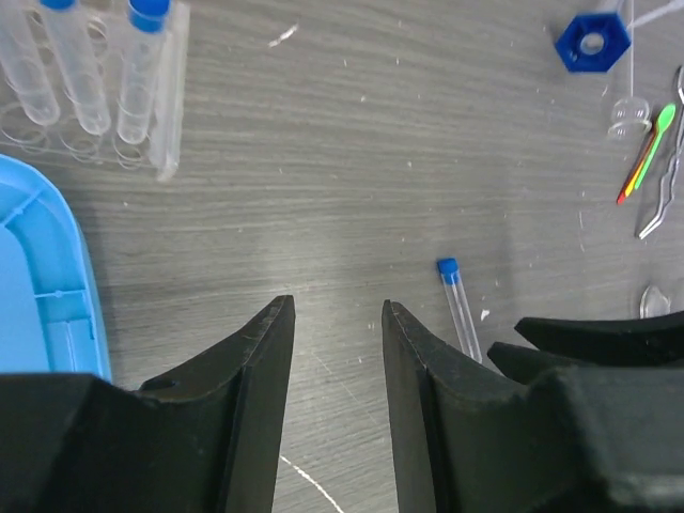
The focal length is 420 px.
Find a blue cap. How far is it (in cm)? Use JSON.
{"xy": [145, 15], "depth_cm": 13.6}
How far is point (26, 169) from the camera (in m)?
0.170
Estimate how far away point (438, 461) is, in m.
0.065
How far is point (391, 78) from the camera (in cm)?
28.4
